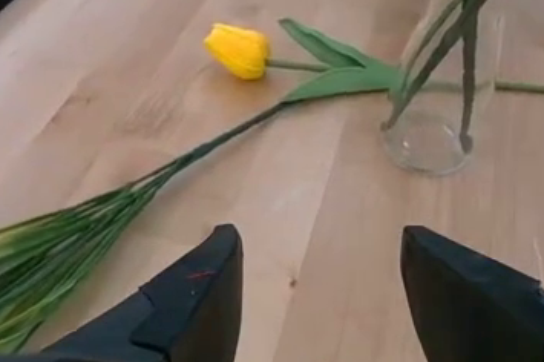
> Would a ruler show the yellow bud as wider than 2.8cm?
yes
